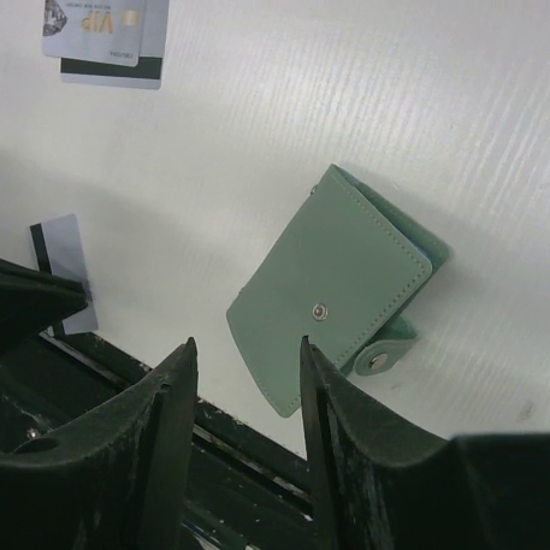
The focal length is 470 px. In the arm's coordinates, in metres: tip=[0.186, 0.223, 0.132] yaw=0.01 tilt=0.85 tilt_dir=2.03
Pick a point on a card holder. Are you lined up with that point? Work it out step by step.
Card holder: at (350, 261)
Spot straight below the gripper: (326, 314)
Error right in the image ≈ 0.009 m
Error up in the image ≈ 0.024 m
Image right, in the arm's axes = (cos(yaw), sin(yaw)) = (cos(0.01), sin(0.01)) = (1.000, 0.010)
Image up, in the arm's axes = (-sin(yaw), cos(yaw)) = (-0.010, 1.000)
Move = error right × image right + error up × image up = 0.009 × (1.000, 0.010) + 0.024 × (-0.010, 1.000) = (0.009, 0.024) m
New position = tip + move = (0.186, 0.223) + (0.009, 0.024) = (0.195, 0.247) m
Distance to move = √(0.009² + 0.024²) = 0.026 m
Lined up (within 0.02 m)? 0.026 ≥ 0.02, so no
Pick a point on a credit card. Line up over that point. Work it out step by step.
Credit card: at (83, 30)
Spot straight below the gripper: (326, 314)
Error right in the image ≈ -0.176 m
Error up in the image ≈ 0.168 m
Image right, in the arm's axes = (cos(yaw), sin(yaw)) = (cos(0.01), sin(0.01)) = (1.000, 0.010)
Image up, in the arm's axes = (-sin(yaw), cos(yaw)) = (-0.010, 1.000)
Move = error right × image right + error up × image up = -0.176 × (1.000, 0.010) + 0.168 × (-0.010, 1.000) = (-0.178, 0.166) m
New position = tip + move = (0.186, 0.223) + (-0.178, 0.166) = (0.008, 0.389) m
Distance to move = √((-0.178)² + 0.166²) = 0.243 m
Lined up before the move (within 0.02 m)? 0.243 ≥ 0.02, so no
